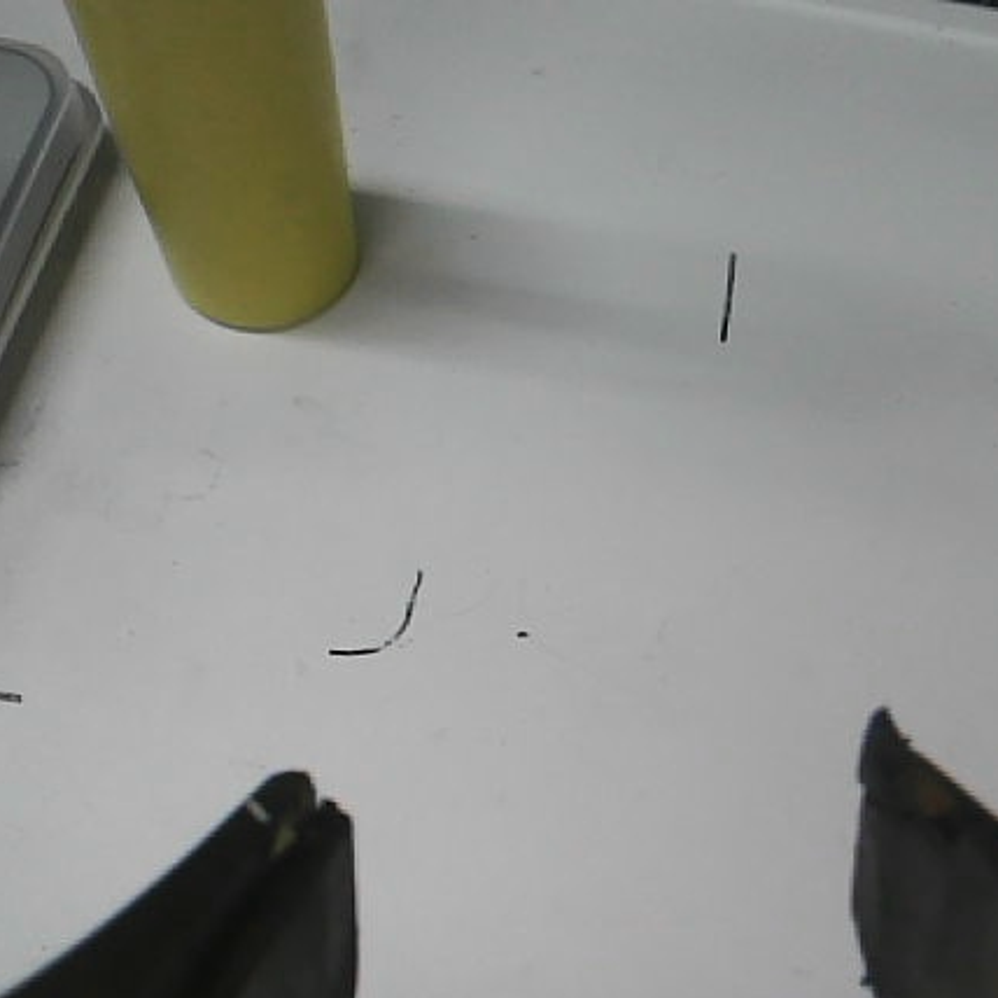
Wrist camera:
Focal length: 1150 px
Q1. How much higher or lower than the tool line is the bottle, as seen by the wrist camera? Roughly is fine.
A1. Roughly 2 inches up.

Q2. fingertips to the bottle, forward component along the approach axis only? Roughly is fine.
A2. The bottle: 9 inches.

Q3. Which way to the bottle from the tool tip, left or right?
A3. Left.

